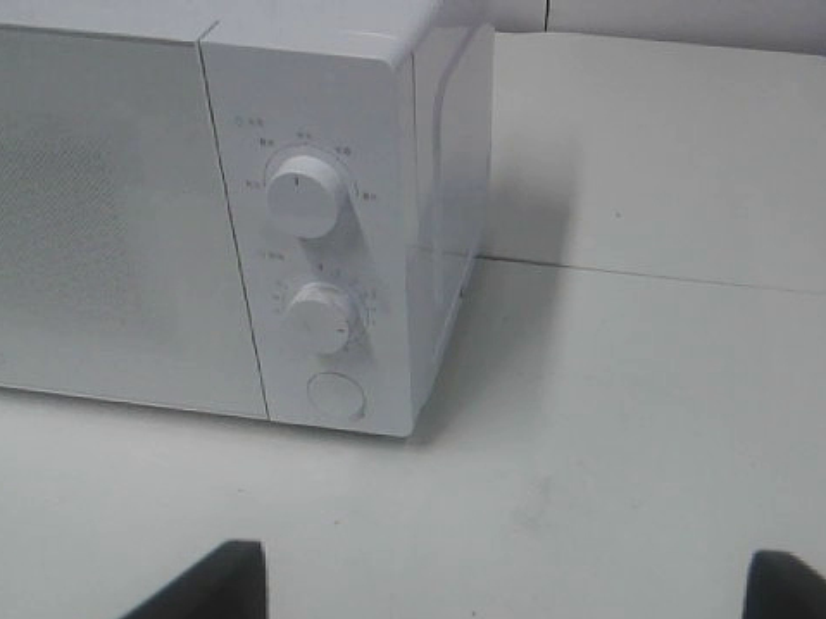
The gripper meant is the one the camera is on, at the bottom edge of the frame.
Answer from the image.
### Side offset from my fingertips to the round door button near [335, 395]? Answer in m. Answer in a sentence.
In the left-right direction, the round door button near [335, 395] is displaced from the claw by 0.100 m left.

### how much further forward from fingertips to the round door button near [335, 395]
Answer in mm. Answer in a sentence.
The remaining forward travel before the fingers are even with the round door button near [335, 395] is 386 mm.

